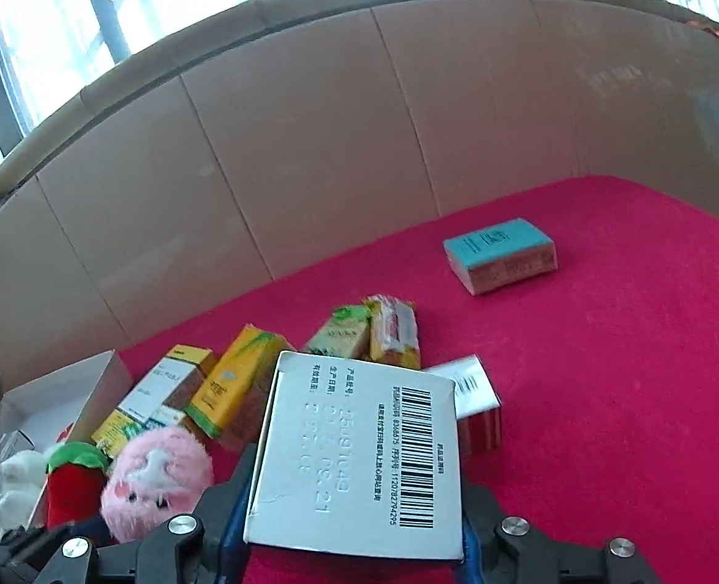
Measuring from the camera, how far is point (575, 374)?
18.0 cm

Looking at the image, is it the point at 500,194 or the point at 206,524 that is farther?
the point at 500,194

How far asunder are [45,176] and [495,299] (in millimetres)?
465

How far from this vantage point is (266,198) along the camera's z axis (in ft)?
1.226

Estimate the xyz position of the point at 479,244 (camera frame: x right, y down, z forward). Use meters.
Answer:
(0.089, -0.037, 0.272)

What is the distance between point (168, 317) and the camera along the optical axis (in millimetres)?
404

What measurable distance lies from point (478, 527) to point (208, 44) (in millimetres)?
456

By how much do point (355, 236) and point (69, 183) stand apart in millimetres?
328

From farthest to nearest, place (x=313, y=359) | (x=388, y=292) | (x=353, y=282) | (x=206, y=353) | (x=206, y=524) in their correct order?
(x=353, y=282) > (x=388, y=292) > (x=206, y=353) > (x=313, y=359) > (x=206, y=524)

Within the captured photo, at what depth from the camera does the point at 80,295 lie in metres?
0.366

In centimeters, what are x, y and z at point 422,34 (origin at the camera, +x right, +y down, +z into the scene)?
(6.6, -27.2, 32.5)

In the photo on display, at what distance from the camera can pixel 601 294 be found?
0.225 metres

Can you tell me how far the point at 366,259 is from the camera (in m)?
0.380

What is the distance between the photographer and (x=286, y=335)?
305 mm

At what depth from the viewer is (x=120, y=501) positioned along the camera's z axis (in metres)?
0.139

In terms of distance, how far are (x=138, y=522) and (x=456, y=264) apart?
26.3 cm

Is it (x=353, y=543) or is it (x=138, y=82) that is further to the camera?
(x=138, y=82)

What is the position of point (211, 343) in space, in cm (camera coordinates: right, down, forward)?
(-14.0, 4.6, 33.9)

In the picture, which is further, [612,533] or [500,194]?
[500,194]

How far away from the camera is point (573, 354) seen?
19.2cm

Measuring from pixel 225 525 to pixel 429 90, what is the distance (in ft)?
1.317

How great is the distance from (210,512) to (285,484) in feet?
0.065

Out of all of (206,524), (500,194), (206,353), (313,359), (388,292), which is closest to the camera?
(206,524)
